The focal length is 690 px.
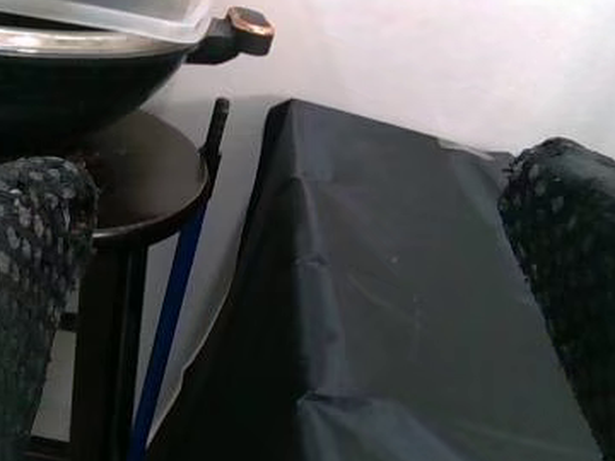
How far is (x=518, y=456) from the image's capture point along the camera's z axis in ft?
0.93

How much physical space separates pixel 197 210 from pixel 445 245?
0.590 ft

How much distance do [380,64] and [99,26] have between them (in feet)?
1.23

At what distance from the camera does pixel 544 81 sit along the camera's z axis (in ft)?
2.42

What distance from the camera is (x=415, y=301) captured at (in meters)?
0.38

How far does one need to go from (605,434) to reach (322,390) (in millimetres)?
220

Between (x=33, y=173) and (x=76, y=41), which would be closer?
(x=33, y=173)

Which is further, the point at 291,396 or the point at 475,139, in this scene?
the point at 475,139

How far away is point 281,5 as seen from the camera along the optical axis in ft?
2.22

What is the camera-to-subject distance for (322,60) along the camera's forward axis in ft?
2.32

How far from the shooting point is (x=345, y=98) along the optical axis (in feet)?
2.39

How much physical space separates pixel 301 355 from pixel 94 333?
23.7cm

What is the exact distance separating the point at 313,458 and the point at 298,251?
16.9 cm

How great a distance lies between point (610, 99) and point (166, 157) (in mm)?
480

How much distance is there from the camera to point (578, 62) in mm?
731

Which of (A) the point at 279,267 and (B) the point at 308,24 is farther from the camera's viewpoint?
(B) the point at 308,24

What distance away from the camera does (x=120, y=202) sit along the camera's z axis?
47.4cm

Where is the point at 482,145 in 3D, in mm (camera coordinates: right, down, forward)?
(187, -93, 766)

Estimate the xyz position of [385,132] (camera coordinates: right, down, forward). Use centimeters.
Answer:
(7.8, -10.1, 71.2)

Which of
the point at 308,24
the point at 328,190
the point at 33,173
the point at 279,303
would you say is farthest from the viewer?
the point at 308,24

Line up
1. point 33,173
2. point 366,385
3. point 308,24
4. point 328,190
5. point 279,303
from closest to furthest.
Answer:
point 33,173, point 366,385, point 279,303, point 328,190, point 308,24

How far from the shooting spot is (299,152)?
0.58 metres

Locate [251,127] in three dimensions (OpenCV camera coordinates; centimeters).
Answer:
(-6.1, -11.1, 73.3)
